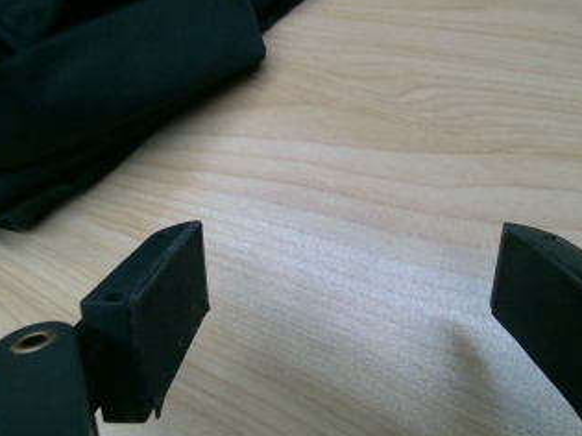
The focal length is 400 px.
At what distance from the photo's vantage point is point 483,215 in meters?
0.133

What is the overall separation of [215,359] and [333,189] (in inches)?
2.79

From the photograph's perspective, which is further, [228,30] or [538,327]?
[228,30]

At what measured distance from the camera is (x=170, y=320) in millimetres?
79

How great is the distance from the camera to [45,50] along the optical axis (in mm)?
130

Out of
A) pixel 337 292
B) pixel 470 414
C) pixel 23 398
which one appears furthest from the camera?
pixel 337 292

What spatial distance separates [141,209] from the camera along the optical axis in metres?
0.155

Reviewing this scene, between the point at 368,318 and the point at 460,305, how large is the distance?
0.028 meters

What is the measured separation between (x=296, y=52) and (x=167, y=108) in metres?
0.072

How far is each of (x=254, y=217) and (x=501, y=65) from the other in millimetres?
129

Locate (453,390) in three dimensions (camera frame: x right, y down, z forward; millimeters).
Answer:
(44, 47, 106)

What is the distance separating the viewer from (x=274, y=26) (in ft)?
0.701

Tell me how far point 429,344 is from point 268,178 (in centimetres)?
8.3

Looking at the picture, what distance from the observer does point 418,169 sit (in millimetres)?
148

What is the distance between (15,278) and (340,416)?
12.1 centimetres

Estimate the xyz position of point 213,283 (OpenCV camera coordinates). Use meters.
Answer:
(-0.025, 0.022, 0.134)

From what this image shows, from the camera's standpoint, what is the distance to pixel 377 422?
10.4 centimetres

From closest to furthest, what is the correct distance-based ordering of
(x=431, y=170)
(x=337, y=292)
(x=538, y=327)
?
1. (x=538, y=327)
2. (x=337, y=292)
3. (x=431, y=170)

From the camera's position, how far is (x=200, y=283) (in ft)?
0.312

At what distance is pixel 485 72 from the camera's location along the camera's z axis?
0.564 feet

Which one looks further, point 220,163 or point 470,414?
point 220,163

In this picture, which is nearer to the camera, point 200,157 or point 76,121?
point 76,121

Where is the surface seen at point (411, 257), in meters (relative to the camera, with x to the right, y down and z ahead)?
(0.039, 0.013, 0.129)
